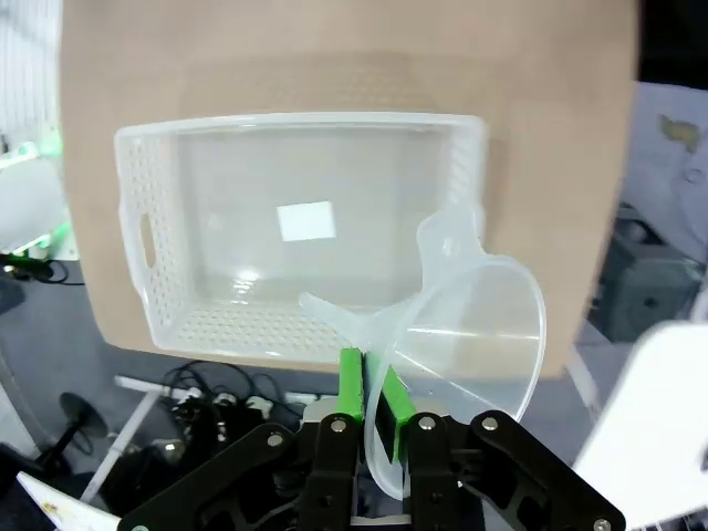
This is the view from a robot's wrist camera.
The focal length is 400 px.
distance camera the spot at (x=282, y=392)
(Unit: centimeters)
Its depth is about 156.6 centimeters.
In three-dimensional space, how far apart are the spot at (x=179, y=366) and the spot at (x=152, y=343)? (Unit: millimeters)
That's roughly 1210 millimeters.
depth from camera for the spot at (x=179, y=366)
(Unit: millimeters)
Looks like 1522 millimeters.
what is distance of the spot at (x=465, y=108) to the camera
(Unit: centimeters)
31.9 centimeters, roughly.
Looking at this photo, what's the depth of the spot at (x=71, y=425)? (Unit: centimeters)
Its depth is about 171.0 centimeters.
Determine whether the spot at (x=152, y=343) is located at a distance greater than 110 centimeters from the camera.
No
